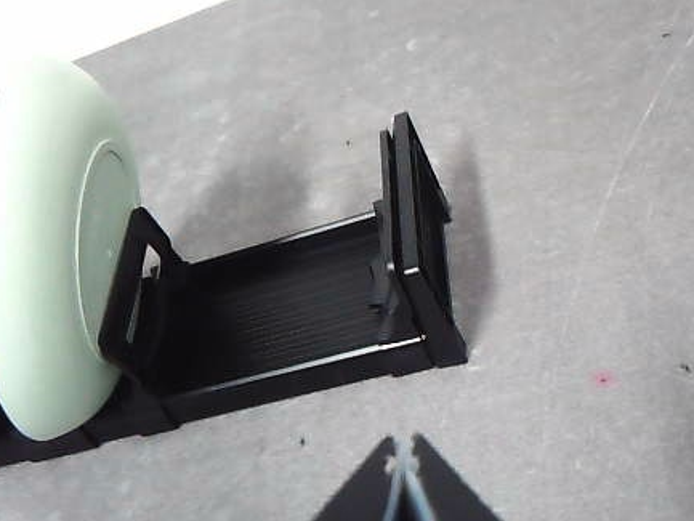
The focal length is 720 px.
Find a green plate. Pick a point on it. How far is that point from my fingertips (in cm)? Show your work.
Where the fingertips would meet: at (403, 454), depth ≈ 13.4 cm
Green plate: at (48, 246), depth ≈ 31.2 cm
Ahead = object depth − fingertip depth = 31.2 − 13.4 = 17.8 cm
Right of the fingertips ≈ -15.2 cm
Down from the fingertips ≈ -5.6 cm
Distance = √(ahead² + right² + down²) = √(17.8² + (-15.2)² + (-5.6)²) = 24.1 cm
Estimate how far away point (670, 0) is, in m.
0.494
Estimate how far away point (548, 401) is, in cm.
35.1
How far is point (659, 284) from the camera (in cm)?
36.7
